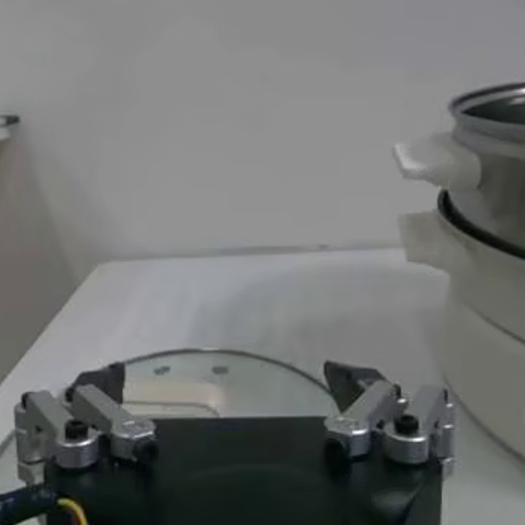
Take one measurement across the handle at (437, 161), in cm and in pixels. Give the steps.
Real span ≈ 4.9 cm
Endpoints: (397, 161), (478, 161)
Span in pixels = 478 − 397 = 81 px
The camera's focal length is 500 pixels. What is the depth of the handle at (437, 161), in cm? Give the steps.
Distance from the camera = focal length × real span ÷ span in pixels = 500 × 4.9 ÷ 81 = 30.2 cm
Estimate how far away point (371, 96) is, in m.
0.605
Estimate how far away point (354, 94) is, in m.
0.608
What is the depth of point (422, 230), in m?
0.364
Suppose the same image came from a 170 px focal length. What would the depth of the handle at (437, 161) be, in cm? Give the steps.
Distance from the camera = focal length × real span ÷ span in pixels = 170 × 4.9 ÷ 81 = 10.3 cm
